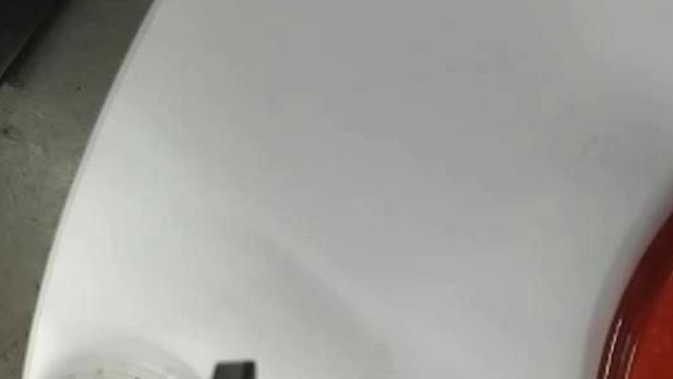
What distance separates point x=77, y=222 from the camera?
32.5 centimetres
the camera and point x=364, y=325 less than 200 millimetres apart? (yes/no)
No
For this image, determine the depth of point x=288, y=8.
30.7 centimetres
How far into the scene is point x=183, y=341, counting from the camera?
33.4 centimetres
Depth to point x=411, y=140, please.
31.6 centimetres
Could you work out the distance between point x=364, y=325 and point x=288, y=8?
11.1 centimetres
